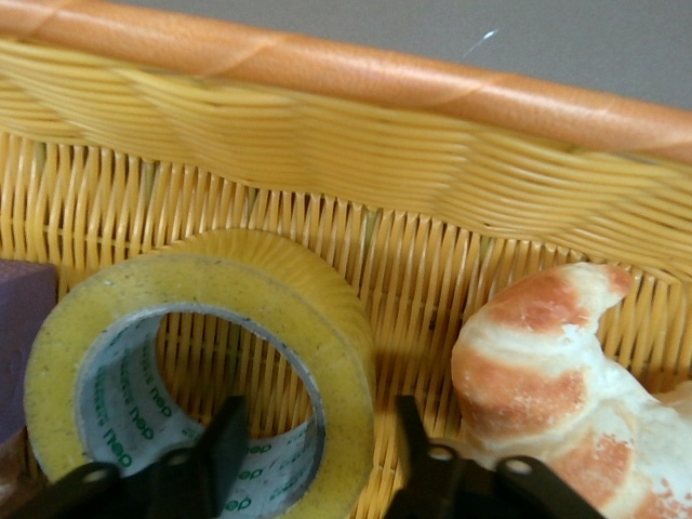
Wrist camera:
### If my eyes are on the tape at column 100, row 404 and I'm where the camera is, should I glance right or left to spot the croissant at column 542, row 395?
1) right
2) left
1) right

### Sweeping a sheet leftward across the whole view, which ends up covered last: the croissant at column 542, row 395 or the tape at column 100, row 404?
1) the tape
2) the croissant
1) the tape

